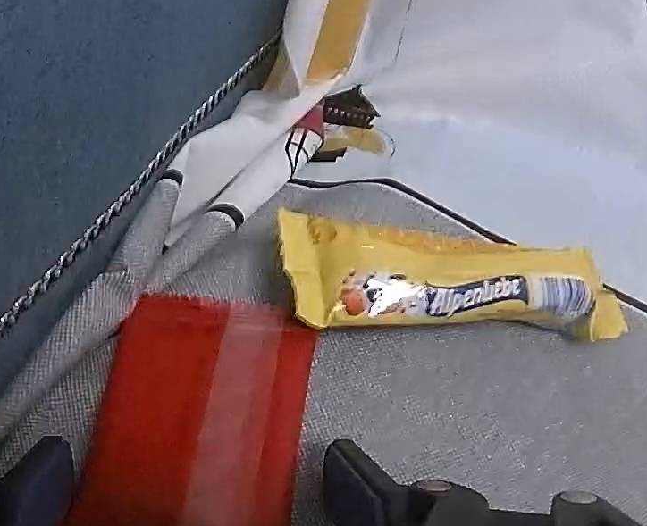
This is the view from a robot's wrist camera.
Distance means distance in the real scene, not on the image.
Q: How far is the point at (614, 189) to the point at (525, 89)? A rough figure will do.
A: 0.07 meters.
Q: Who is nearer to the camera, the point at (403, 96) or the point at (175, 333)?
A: The point at (175, 333).
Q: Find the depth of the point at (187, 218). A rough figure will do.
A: 0.22 meters.
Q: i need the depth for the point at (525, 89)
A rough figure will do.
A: 0.33 meters.
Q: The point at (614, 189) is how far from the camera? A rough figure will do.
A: 0.31 meters.
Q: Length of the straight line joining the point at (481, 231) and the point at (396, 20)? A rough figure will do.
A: 0.15 meters.
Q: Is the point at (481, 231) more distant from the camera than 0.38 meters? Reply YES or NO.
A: NO.
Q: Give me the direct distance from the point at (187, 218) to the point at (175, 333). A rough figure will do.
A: 0.06 meters.
